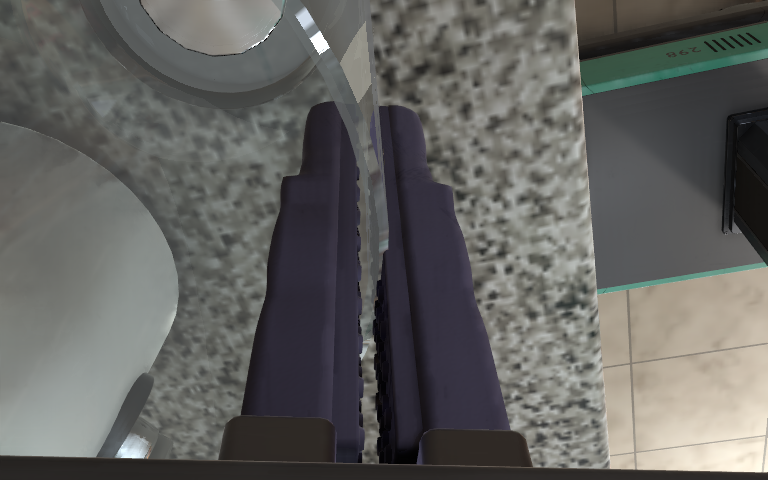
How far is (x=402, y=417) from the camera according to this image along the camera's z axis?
82mm

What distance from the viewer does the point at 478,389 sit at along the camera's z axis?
8.6 cm

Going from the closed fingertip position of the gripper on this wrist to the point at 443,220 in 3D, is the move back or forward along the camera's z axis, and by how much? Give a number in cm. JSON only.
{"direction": "back", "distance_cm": 4.6}

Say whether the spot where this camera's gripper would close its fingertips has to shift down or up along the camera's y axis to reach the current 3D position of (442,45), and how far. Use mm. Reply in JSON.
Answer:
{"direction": "up", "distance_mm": 60}

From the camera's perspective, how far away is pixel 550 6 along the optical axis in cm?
28.9

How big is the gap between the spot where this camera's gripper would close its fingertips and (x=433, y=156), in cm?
16.7

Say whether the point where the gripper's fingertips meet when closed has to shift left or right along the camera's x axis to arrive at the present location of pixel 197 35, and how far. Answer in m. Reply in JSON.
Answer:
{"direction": "left", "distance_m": 0.068}

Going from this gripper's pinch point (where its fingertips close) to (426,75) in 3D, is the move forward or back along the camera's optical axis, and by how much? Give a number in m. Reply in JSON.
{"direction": "forward", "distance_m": 0.141}

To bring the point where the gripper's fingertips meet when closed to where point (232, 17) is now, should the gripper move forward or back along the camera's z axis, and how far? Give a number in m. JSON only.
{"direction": "forward", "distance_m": 0.098}

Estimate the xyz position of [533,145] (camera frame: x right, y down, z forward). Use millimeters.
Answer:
(71, -45, 326)

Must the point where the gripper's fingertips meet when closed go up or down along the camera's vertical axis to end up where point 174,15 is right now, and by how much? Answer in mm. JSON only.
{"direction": "up", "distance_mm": 62}

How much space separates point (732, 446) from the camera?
5.847ft

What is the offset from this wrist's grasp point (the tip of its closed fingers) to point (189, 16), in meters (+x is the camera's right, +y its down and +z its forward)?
(-0.070, -0.061, 0.098)

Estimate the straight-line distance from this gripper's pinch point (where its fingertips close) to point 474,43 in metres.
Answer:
0.153

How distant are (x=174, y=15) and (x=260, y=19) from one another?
0.109ft

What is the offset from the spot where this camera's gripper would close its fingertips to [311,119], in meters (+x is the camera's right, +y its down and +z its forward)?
(-0.011, -0.002, -0.014)

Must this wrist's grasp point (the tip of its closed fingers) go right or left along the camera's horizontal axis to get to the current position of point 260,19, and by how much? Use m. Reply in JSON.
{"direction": "left", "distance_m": 0.043}

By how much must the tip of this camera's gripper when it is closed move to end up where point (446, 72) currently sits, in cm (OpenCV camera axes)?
(3.3, -5.0, 14.0)
